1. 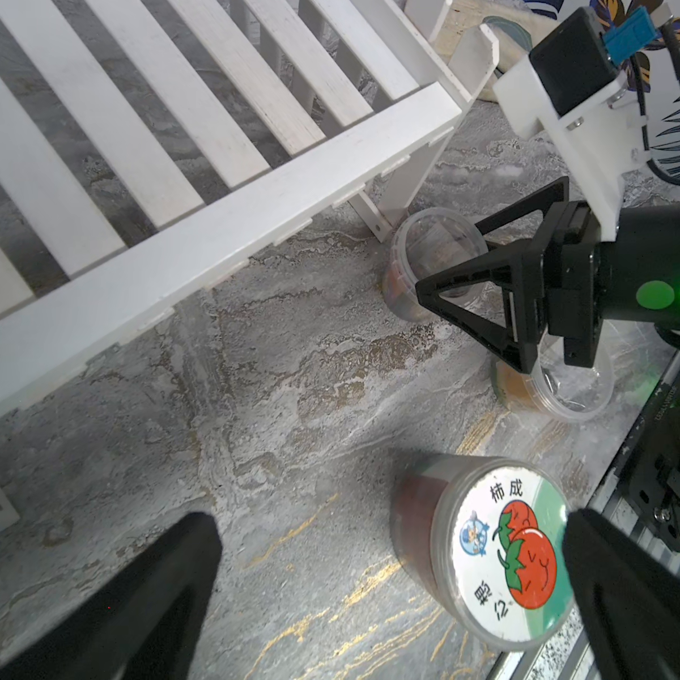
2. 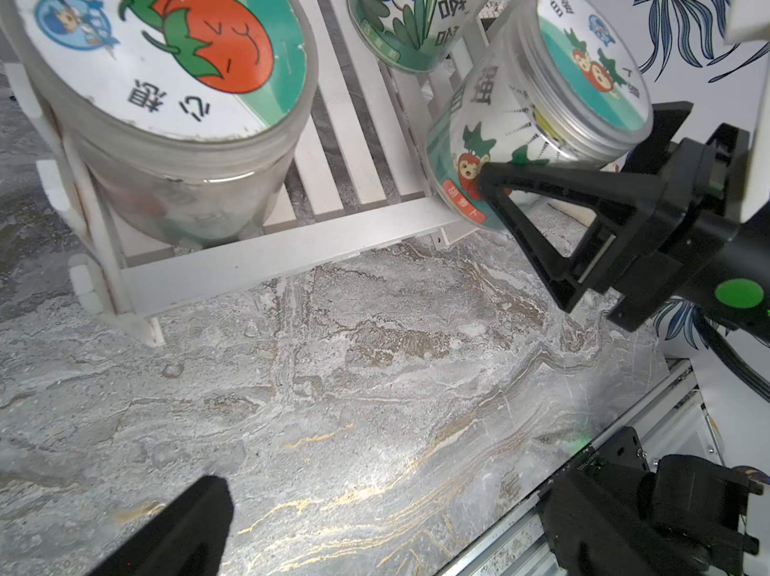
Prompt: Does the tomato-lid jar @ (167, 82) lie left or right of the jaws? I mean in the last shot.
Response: left

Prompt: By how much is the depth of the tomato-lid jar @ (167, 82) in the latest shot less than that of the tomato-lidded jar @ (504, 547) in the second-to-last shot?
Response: 9cm

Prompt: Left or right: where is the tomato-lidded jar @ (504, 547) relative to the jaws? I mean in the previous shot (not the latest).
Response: right

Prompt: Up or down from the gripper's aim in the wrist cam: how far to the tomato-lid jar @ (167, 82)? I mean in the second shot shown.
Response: up: 9cm

